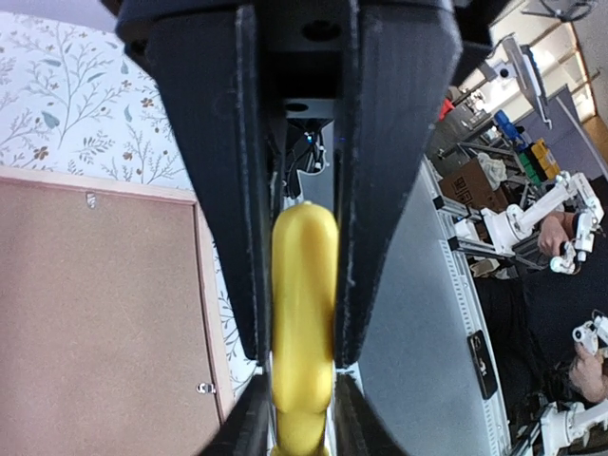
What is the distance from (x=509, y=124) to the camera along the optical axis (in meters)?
2.81

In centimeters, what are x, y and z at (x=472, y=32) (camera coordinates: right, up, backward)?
(4.3, 4.7, -6.3)

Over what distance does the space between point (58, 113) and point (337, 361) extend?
40.5cm

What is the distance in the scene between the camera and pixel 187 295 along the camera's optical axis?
29.6cm

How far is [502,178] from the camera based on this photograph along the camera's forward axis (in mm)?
2331

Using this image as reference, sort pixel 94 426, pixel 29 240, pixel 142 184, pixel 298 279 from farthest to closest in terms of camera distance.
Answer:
pixel 142 184
pixel 29 240
pixel 94 426
pixel 298 279

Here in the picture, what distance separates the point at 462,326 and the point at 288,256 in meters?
0.64

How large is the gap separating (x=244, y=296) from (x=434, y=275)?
1.991 feet

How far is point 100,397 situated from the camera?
20.4 centimetres

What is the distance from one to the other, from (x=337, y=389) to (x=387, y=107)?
2.95 inches

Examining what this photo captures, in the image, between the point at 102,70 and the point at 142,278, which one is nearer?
the point at 142,278

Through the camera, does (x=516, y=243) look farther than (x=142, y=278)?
Yes

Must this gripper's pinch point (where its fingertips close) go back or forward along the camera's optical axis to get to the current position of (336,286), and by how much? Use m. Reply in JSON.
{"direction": "back", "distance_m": 0.025}

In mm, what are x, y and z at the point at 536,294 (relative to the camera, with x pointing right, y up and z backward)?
(693, -211, -766)

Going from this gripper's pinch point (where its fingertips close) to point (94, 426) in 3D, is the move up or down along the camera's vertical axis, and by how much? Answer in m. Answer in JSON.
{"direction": "down", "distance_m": 0.112}

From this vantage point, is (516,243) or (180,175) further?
(516,243)

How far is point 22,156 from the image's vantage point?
0.25 meters

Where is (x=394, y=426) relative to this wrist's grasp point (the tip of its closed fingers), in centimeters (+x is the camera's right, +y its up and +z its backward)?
(12.8, -22.6, -27.9)

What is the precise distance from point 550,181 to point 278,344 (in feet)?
10.81

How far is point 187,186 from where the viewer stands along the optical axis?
1.196 feet

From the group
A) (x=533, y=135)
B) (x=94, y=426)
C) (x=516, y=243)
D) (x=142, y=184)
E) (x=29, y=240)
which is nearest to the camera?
(x=94, y=426)

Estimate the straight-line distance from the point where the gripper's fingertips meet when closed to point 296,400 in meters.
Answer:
0.02

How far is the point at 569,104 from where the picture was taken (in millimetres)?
2514

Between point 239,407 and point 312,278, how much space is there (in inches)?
1.48

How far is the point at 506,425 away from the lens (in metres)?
0.54

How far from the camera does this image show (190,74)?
5.2 centimetres

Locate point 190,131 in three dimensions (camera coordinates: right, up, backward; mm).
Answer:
(-20, 17, -56)
